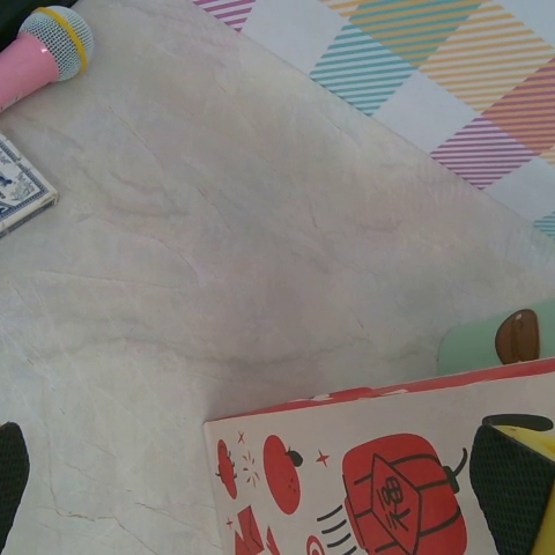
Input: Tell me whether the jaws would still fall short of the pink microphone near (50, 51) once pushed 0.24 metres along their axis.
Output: yep
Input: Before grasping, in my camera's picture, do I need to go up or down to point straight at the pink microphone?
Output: up
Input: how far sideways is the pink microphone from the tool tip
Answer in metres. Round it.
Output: 0.15 metres left
